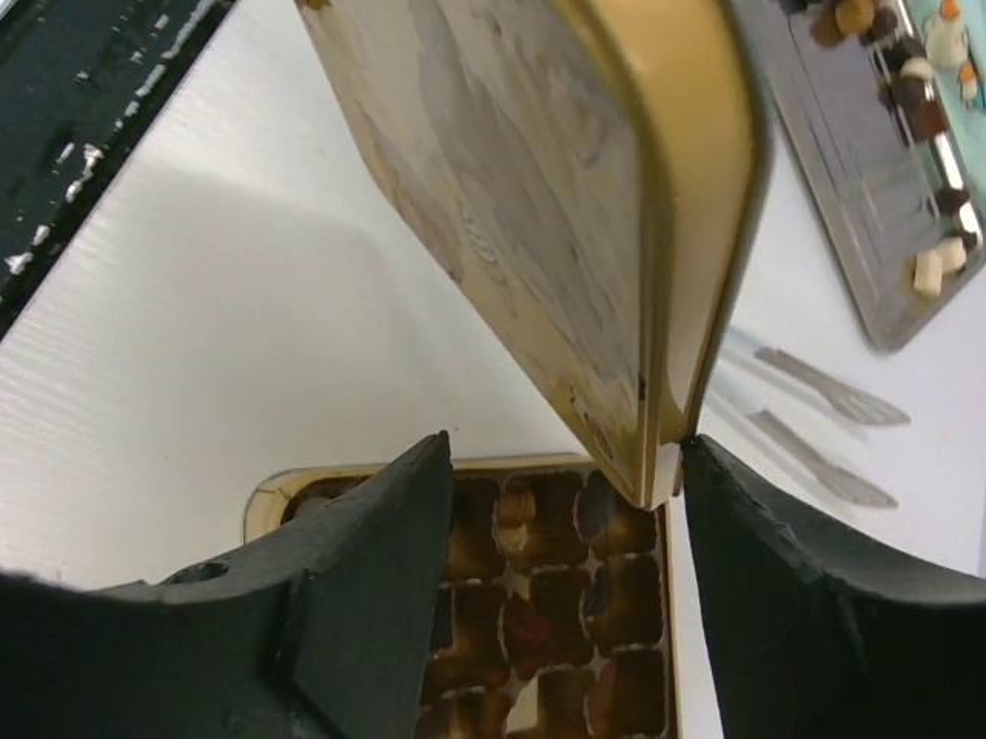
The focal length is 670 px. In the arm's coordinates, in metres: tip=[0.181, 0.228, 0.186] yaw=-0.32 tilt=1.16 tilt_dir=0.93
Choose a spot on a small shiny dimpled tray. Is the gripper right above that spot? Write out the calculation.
Small shiny dimpled tray: pixel (550, 631)
Spot straight below the gripper: (333, 463)
Gap right in the picture ≈ 0.081 m
Gap up in the picture ≈ -0.071 m
Picture right, in the arm's axes = (cos(yaw), sin(yaw)) = (cos(-0.32), sin(-0.32)) = (0.949, -0.315)
Picture up, in the arm's axes = (-sin(yaw), cos(yaw)) = (0.315, 0.949)
Move = gap right · picture right + gap up · picture up = 0.081 · (0.949, -0.315) + (-0.071) · (0.315, 0.949) = (0.055, -0.093) m
Target = tip + move = (0.181, 0.228) + (0.055, -0.093) = (0.236, 0.135) m
Distance to move = √(0.055² + (-0.093)²) = 0.108 m
Lined up (within 0.02 m)? 0.108 ≥ 0.02, so no
